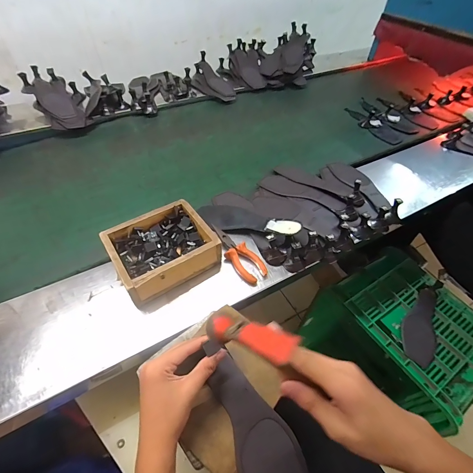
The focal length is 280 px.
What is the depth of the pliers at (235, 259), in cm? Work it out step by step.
Edge pixels: (212, 227), (257, 281)
Physical size across the view ~ 14.3 cm
Size in pixels = sqrt((257 - 212)**2 + (281 - 227)**2) = 70 px
Distance from the camera = focal length * physical size / size in pixels = 280 * 14.3 / 70 = 57.2 cm
